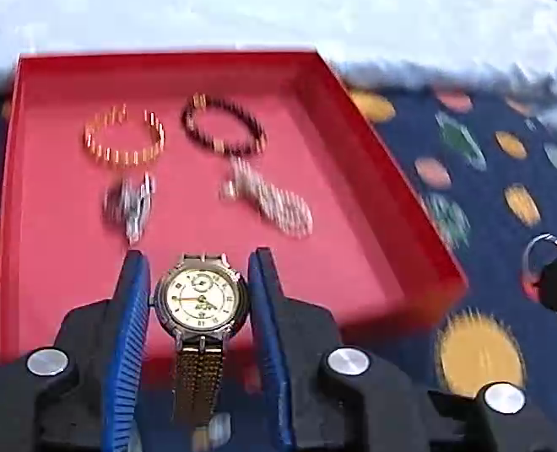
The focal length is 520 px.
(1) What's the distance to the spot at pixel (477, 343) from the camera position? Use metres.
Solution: Estimated at 0.314 metres.
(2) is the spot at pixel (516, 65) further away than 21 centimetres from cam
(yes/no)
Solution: yes
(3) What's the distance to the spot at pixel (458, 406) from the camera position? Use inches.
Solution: 3.0 inches.
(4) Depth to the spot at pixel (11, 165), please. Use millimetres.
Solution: The depth is 273 millimetres.
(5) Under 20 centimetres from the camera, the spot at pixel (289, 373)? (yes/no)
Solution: yes
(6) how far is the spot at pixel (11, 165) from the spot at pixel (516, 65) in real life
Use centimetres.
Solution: About 52.5 centimetres apart.
